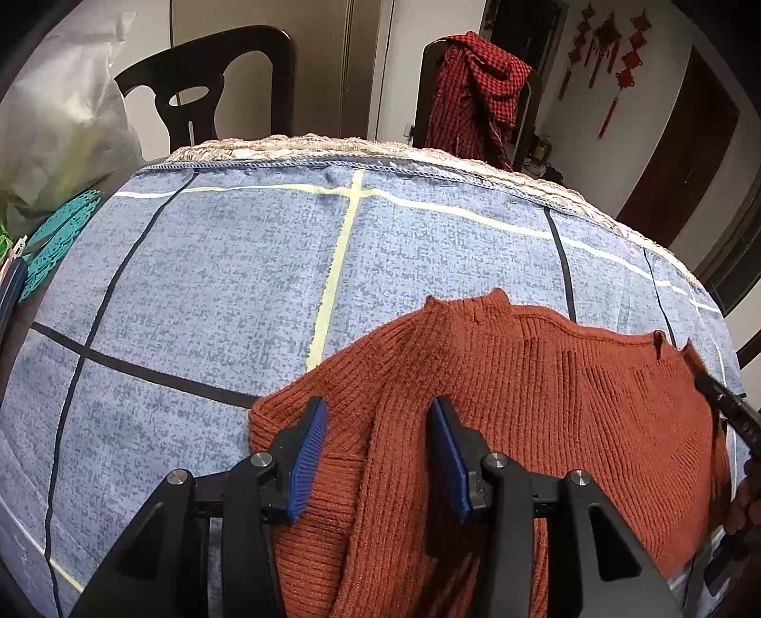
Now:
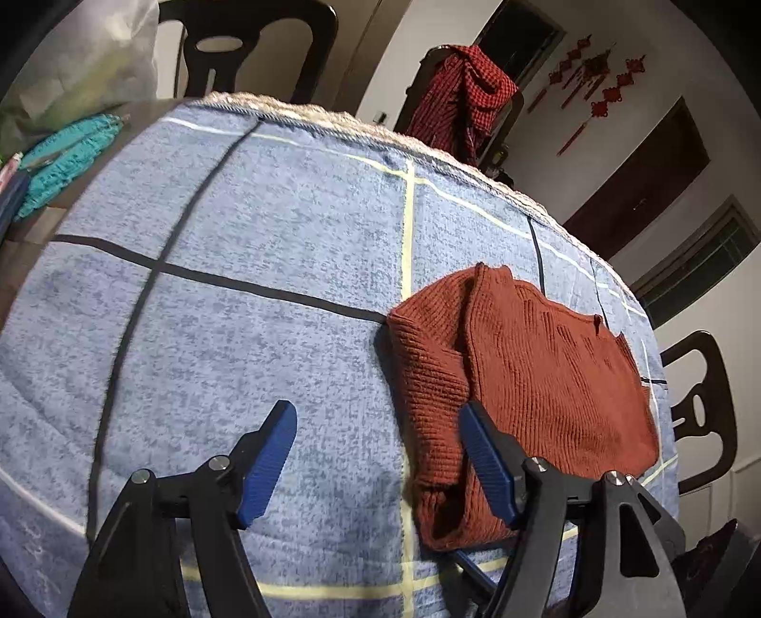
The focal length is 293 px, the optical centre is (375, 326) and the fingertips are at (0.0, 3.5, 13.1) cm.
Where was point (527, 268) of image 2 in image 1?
[545, 283]
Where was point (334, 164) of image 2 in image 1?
[253, 203]
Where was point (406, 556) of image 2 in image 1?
out of view
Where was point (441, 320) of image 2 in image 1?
[355, 401]
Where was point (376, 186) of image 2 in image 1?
[307, 215]
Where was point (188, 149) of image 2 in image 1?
[123, 224]
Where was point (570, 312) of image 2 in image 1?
[616, 337]
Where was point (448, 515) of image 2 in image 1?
out of view
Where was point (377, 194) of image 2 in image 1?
[306, 225]
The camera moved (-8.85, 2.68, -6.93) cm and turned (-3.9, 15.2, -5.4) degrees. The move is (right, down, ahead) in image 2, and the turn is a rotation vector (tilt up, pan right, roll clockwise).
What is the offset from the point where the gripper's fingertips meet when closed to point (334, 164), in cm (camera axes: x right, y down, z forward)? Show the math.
Match in image 1: (253, 203)
Lens distortion: significant, but it mostly cancels in the depth
Corrected for the turn = (253, 203) rotated by (3.9, -15.2, 5.4) degrees = (158, 138)
Parallax in x = 158 − 334 = -176 px
Pixels from centre = 158 − 375 = -217 px
Depth = (focal length × move right − pixels from centre × move ahead) ÷ parallax = (293 × (-8.85) − (-217) × (-6.93)) ÷ (-176) = (-2593.05 − 1503.81) ÷ (-176) = -4096.86 ÷ (-176) = 23.3 cm
Right of the camera ≈ -3.7 cm
Down from the camera ≈ -14.6 cm
From the fingertips = (right, down, depth) − fingertips = (-3.7, -14.6, 23.3) − (0.0, 3.5, 13.1) = (-3.7, -18.1, 10.2) cm
Between the fingers? no
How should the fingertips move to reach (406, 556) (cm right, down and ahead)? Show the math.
Match in image 1: out of view, so can't triangulate
Depth by eye ≈ 11.3 cm
Right of the camera ≈ 1.6 cm
Down from the camera ≈ 11.6 cm
From the fingertips = (right, down, depth) − fingertips = (1.6, 11.6, 11.3) − (0.0, 3.5, 13.1) = (1.6, 8.1, -1.8) cm
Between the fingers? no
